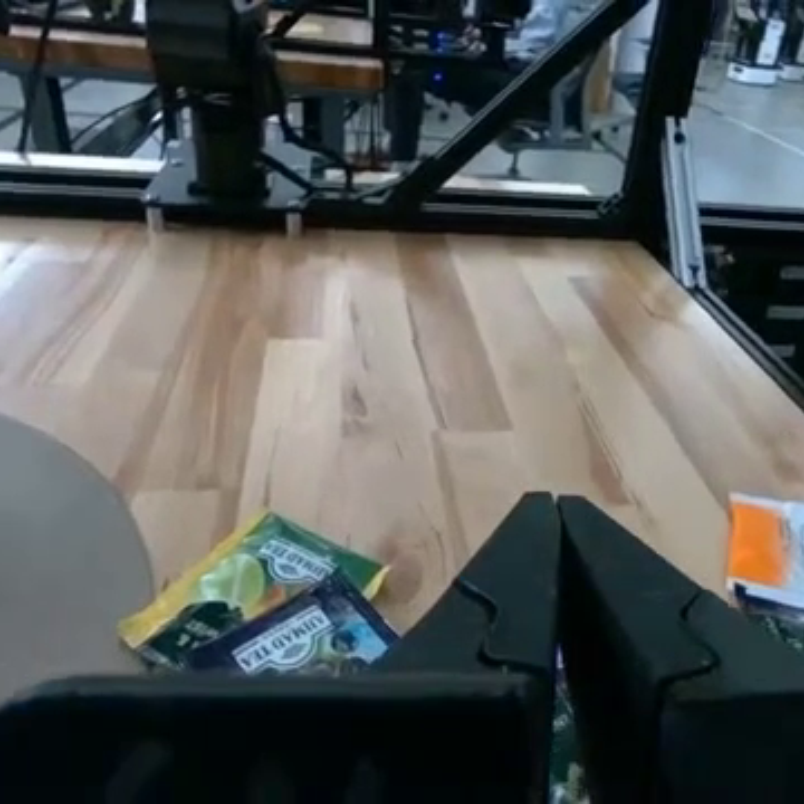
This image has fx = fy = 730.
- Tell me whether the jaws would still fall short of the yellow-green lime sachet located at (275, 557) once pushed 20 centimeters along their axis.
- no
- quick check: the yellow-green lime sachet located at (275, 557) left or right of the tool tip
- left
